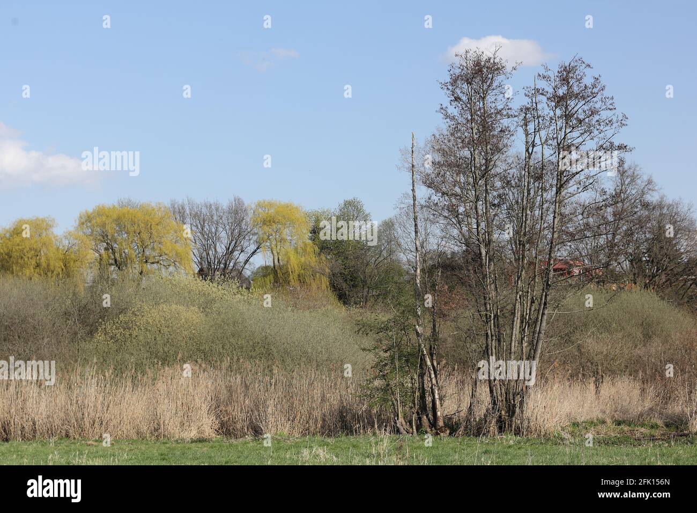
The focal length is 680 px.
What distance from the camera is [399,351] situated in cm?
1641

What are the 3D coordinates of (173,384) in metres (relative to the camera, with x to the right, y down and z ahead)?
(-4.67, 3.42, 18.17)

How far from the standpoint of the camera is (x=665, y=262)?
4141 centimetres

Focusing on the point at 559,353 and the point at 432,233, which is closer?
the point at 432,233

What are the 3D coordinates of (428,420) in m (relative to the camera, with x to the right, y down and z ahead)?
(1.94, 3.97, 16.45)

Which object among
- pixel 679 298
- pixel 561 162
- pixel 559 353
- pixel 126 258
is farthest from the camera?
pixel 126 258

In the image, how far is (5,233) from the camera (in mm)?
48250

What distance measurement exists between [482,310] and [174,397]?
825 cm

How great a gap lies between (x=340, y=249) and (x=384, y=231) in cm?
468

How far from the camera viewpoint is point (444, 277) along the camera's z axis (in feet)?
66.3

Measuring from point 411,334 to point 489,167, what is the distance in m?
4.60

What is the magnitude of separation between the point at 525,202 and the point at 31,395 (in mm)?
13162

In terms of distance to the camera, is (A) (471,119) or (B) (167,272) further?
(B) (167,272)

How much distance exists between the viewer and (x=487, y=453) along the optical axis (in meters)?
13.1

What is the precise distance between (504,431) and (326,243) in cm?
4239

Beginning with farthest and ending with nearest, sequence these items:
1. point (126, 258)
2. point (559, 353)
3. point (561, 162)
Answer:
1. point (126, 258)
2. point (559, 353)
3. point (561, 162)

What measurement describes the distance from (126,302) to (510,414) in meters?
22.3

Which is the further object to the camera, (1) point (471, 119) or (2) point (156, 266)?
(2) point (156, 266)

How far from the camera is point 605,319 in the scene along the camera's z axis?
3147cm

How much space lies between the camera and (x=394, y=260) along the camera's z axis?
5528cm

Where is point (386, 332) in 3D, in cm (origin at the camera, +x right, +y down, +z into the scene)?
(93, 185, 1645)

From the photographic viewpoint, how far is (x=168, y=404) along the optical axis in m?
17.3

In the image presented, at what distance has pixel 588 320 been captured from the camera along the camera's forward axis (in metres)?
31.3
